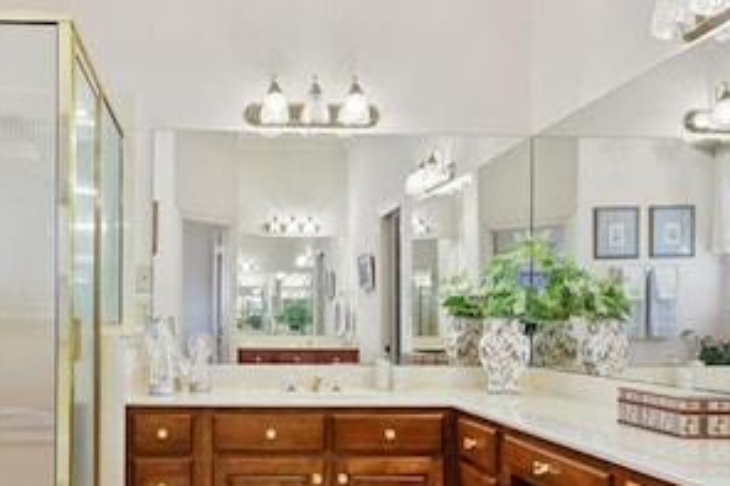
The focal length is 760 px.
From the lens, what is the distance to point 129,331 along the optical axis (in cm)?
289

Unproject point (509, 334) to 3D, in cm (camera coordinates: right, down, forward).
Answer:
(58, 39, 324)

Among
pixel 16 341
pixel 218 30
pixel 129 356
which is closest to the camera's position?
pixel 16 341

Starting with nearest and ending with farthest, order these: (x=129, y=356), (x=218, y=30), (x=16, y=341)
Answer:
1. (x=16, y=341)
2. (x=129, y=356)
3. (x=218, y=30)

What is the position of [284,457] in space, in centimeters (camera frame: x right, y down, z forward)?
(-30, 80, 275)

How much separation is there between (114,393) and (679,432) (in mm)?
1704

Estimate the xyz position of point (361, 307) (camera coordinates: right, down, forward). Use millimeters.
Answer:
(-29, 297, 3454)

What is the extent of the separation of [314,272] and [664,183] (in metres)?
1.44

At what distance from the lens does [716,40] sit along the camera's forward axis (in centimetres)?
246

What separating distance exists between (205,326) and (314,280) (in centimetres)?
54

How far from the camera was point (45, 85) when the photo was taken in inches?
77.1

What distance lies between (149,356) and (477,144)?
1.71 metres

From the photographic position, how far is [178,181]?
333 centimetres

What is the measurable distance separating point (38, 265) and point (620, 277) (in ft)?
6.61

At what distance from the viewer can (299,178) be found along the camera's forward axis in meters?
3.48

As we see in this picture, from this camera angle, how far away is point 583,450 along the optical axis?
6.34 feet

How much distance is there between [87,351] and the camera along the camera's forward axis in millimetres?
2225

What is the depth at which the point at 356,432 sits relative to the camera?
280 cm

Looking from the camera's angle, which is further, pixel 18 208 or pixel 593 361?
pixel 593 361

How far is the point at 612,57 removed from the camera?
120 inches

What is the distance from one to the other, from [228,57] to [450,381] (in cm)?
173

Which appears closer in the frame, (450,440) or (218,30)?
(450,440)
